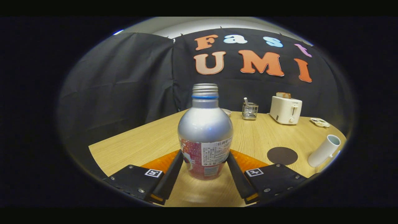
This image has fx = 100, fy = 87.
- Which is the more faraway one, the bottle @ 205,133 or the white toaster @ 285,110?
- the white toaster
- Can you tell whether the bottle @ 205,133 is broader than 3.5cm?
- yes
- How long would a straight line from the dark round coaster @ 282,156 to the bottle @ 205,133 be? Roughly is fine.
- 25cm
